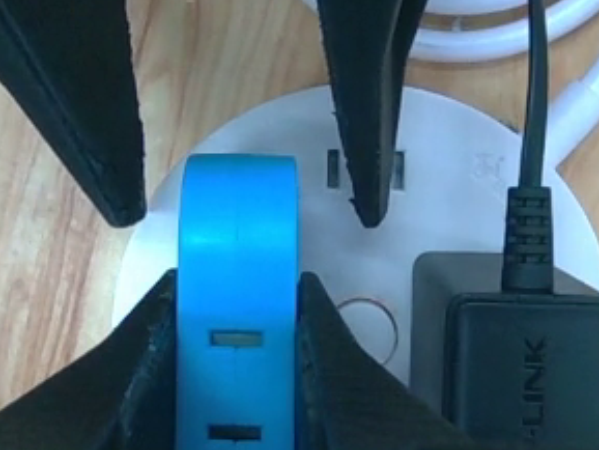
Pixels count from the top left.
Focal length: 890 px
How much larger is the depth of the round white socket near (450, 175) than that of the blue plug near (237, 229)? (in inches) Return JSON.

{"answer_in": 2.1}

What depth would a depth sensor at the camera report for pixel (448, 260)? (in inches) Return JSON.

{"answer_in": 6.4}

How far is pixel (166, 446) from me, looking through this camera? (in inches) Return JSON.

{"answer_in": 4.3}

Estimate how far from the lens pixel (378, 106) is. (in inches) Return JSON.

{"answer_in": 5.0}

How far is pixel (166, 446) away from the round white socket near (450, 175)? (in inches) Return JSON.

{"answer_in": 3.5}

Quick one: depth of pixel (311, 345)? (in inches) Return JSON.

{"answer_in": 4.3}

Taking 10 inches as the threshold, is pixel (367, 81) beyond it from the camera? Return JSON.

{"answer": false}

